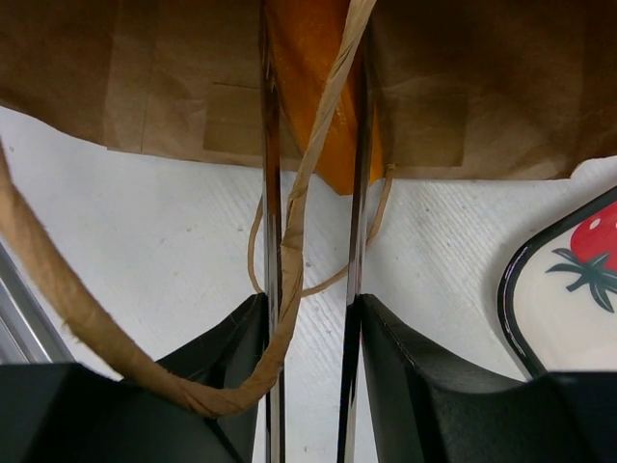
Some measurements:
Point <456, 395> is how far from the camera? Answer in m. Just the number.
0.047
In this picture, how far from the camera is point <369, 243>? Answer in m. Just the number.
0.234
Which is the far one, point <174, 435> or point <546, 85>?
point <546, 85>
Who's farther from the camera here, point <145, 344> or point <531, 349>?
point <145, 344>
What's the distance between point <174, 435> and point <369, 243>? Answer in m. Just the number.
0.190
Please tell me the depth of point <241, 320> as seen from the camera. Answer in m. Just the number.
0.107
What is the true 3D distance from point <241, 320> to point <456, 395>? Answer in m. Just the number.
0.071
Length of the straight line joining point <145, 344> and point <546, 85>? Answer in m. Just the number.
0.294
